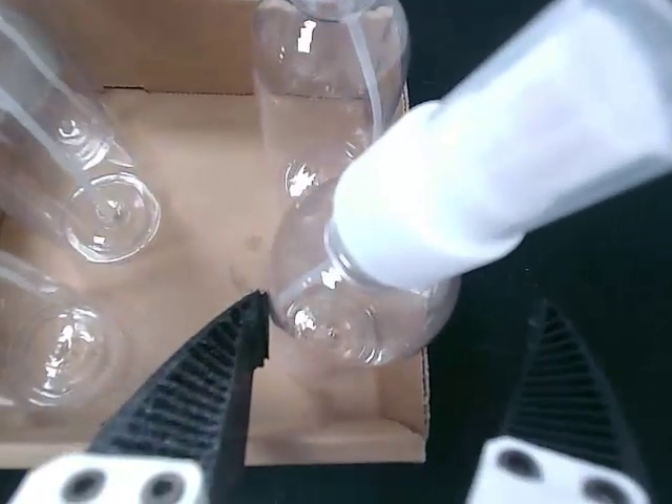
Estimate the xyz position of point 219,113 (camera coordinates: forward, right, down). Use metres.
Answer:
(0.221, -0.051, -0.062)

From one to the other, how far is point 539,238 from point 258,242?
118 mm

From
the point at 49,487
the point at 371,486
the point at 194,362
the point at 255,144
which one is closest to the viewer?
the point at 49,487

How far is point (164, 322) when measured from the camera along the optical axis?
0.621 feet

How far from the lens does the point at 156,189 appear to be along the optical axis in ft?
0.684

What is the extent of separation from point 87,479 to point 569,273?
0.602ft

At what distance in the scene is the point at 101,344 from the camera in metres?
0.186

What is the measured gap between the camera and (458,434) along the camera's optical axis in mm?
175

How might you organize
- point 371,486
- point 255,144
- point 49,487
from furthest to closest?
point 255,144 > point 371,486 > point 49,487

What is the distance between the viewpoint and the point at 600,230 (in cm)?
20.2

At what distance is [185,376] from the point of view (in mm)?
99

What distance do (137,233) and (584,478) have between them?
0.181m

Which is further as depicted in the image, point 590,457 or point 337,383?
point 337,383

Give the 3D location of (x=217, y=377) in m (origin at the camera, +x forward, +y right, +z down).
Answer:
(0.099, -0.023, 0.027)

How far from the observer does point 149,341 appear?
187 millimetres

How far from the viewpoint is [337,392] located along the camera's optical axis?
0.185 meters

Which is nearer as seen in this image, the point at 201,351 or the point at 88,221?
the point at 201,351

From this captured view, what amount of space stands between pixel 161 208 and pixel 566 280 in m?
0.172

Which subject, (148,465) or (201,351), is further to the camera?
(201,351)

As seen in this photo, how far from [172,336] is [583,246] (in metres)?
0.171

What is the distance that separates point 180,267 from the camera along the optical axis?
19.7cm

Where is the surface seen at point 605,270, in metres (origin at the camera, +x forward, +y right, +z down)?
(0.196, 0.113, 0.009)
